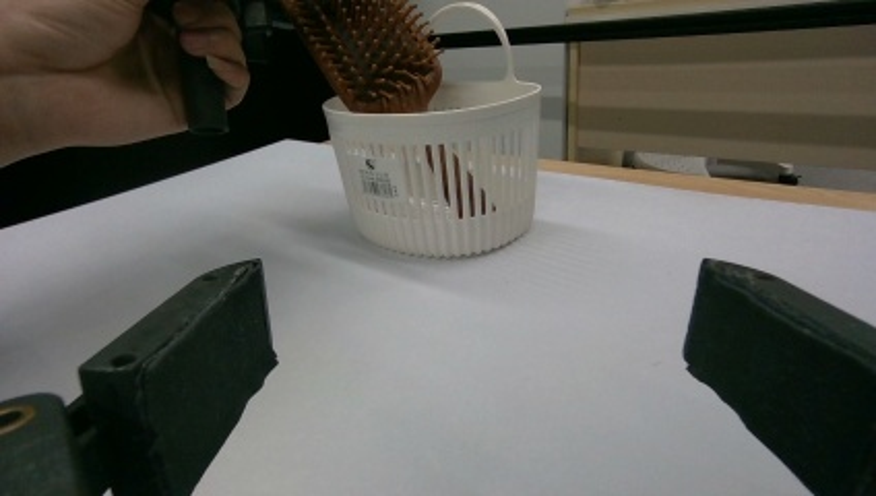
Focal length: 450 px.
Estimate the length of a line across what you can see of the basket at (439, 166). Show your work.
Actual span ≈ 14.3 cm
Edge pixels: (337, 162), (538, 109)
Span in pixels = √((538 - 337)² + (162 - 109)²) = 208 px
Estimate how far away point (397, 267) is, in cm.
31.0
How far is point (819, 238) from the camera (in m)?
0.285
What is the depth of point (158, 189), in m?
0.538
